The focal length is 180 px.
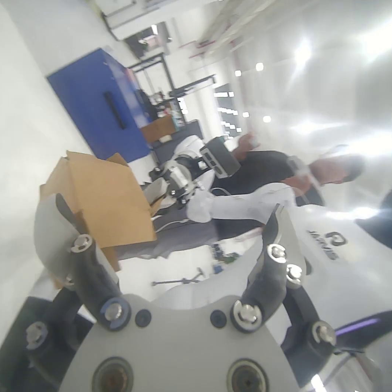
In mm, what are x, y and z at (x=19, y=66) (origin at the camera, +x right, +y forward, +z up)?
(-472, 402, 350)

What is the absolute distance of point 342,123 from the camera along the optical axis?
155.30 inches

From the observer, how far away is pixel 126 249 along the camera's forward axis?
95.4cm

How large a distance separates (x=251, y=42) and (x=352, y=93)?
13.202 ft

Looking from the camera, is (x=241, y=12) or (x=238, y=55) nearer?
(x=241, y=12)

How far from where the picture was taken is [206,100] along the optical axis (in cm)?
595.5

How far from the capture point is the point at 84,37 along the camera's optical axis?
10.159ft

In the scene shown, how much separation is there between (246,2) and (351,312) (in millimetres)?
7995

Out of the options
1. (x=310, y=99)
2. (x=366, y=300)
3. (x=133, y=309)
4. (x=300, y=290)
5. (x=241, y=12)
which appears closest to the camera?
(x=133, y=309)

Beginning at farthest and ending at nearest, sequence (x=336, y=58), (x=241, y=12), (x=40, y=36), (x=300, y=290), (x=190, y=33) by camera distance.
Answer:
(x=190, y=33), (x=241, y=12), (x=336, y=58), (x=40, y=36), (x=300, y=290)

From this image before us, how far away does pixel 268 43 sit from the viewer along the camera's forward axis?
5243 millimetres

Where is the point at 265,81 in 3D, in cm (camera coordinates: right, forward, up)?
(222.1, 570.5, 364.9)

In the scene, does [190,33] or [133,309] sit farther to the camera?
[190,33]

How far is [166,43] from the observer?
20.001 ft

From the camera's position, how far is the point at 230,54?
22.533ft

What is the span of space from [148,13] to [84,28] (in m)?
3.047

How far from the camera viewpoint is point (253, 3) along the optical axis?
4.953 metres

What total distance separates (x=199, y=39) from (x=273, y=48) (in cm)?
295.6

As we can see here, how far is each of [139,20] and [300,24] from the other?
467.9 centimetres

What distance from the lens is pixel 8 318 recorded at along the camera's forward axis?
0.215 m

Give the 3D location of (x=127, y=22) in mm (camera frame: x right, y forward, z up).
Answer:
(-2131, 5100, 5426)

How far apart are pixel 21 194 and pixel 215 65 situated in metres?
8.489

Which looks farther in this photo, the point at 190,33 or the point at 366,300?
the point at 190,33
